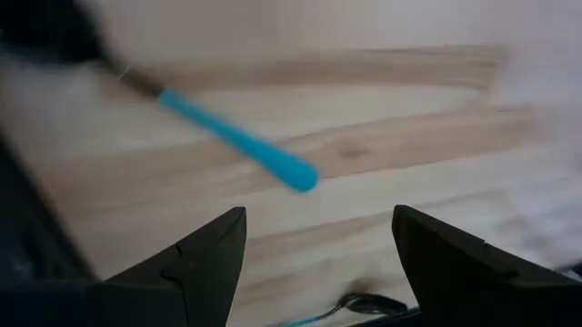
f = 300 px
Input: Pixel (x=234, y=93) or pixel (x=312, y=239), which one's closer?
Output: pixel (x=234, y=93)
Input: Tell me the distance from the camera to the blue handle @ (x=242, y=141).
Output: 0.18 m
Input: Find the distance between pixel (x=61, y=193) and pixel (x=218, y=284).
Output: 0.14 m
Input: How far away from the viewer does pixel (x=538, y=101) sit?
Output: 0.23 m
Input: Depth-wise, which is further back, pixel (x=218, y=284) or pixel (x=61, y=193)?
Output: pixel (x=61, y=193)
